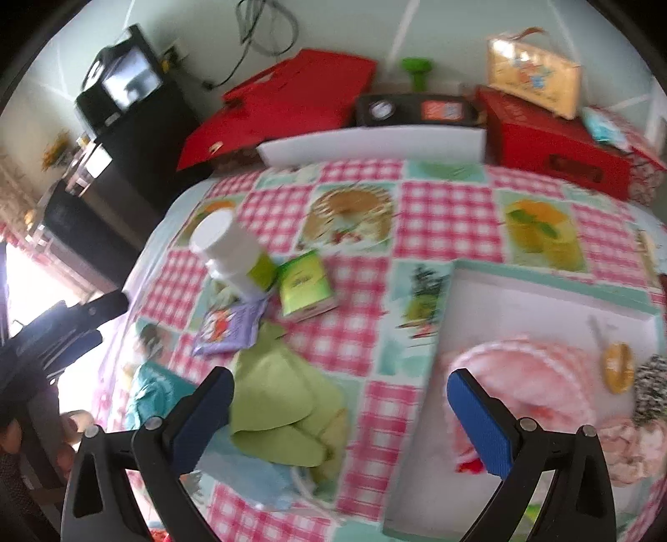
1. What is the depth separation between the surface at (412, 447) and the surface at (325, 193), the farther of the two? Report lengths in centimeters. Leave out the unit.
17
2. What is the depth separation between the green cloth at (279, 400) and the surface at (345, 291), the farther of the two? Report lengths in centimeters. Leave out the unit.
4
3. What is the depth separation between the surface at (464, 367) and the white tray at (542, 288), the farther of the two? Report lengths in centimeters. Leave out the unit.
4
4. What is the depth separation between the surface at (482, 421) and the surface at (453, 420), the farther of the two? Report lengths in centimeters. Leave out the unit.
9
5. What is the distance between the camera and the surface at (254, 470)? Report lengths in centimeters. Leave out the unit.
16
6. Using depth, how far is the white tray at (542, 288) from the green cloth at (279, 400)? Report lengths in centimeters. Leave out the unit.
27
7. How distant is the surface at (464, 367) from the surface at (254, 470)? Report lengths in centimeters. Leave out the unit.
17
